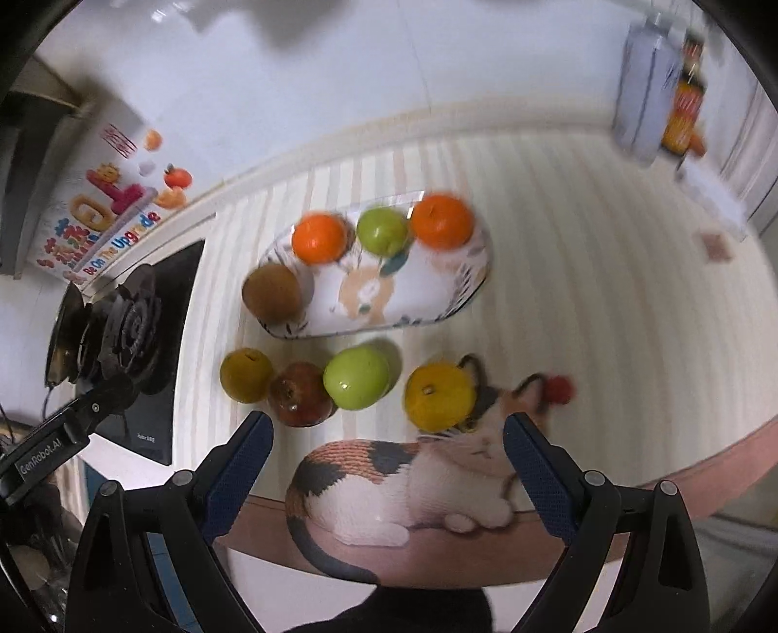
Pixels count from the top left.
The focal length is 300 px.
Let me know the depth of the orange @ 441,220. [cm]
Answer: 26.6 centimeters
Nearer to camera: the oval painted plate, or the green apple @ 358,379?
Answer: the green apple
Hey, how wide's the green apple @ 358,379 (cm)?
Answer: 5.9 centimeters
